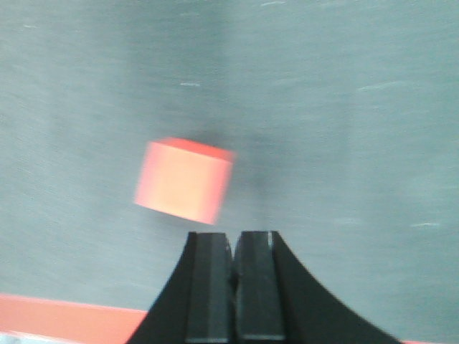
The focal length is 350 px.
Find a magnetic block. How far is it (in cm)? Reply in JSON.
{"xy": [185, 172], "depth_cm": 18.0}
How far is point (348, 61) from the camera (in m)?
0.191
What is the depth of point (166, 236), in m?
0.223
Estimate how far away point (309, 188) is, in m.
0.206
